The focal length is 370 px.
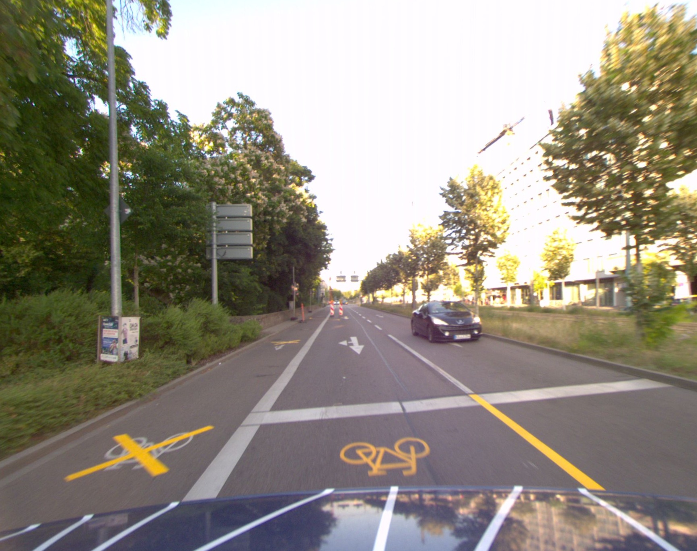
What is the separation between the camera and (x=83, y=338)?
778cm

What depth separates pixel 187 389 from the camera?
301 inches

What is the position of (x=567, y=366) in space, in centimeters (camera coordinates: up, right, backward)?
(-199, 485, -734)

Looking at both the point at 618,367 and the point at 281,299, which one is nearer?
the point at 618,367

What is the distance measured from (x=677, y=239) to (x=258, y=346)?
71.3 feet

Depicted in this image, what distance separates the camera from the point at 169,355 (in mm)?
8910

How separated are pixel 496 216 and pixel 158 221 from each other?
518 inches

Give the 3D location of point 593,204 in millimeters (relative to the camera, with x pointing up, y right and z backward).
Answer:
(1477, 5135, -7132)

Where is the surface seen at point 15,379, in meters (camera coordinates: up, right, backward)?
(-1.79, -5.52, -6.86)

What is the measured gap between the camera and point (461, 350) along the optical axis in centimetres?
1037

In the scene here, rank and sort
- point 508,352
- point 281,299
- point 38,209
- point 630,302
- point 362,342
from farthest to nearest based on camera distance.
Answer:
point 281,299
point 362,342
point 508,352
point 38,209
point 630,302

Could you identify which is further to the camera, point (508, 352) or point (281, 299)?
point (281, 299)

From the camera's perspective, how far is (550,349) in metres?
8.64

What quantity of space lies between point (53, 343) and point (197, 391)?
273cm

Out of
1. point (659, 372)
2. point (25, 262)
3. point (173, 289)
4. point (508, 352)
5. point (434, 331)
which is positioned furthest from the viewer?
point (25, 262)

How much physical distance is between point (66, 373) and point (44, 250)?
75.0 feet

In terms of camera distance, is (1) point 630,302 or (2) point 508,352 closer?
(1) point 630,302

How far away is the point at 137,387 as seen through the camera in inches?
258

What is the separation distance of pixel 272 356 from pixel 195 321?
2475 mm

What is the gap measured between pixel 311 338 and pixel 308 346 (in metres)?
3.31

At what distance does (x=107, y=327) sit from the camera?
7564 millimetres

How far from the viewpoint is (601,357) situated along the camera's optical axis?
23.5 feet

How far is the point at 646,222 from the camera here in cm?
704
